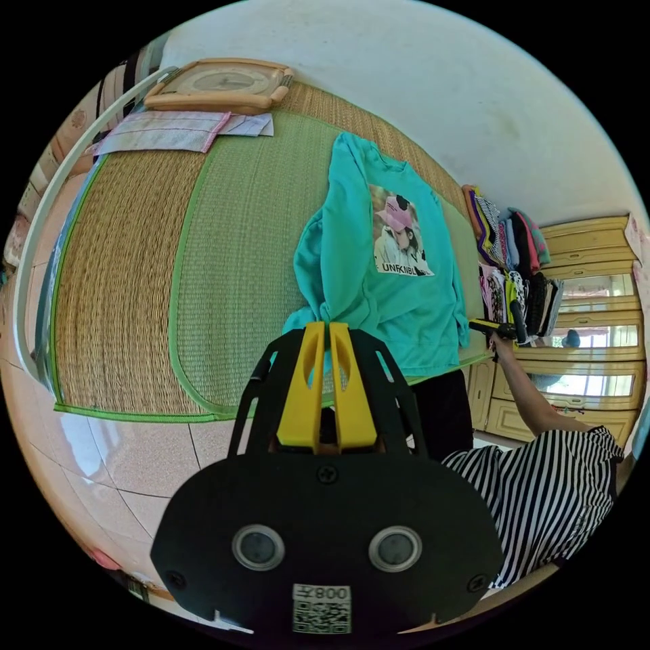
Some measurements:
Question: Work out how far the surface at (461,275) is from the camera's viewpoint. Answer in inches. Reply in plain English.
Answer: Looking through the camera, the surface at (461,275) is about 28.0 inches away.

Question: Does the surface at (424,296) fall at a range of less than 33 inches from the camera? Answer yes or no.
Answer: yes

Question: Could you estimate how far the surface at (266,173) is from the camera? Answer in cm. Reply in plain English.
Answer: From the viewpoint of this photo, the surface at (266,173) is 31.5 centimeters away.

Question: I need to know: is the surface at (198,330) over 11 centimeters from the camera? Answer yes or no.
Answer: yes

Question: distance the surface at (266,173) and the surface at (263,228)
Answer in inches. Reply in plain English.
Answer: A string stretched from the surface at (266,173) to the surface at (263,228) would measure 5.7 inches.

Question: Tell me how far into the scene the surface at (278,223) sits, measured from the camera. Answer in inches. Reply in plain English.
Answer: The z-distance from the camera to the surface at (278,223) is 13.4 inches.

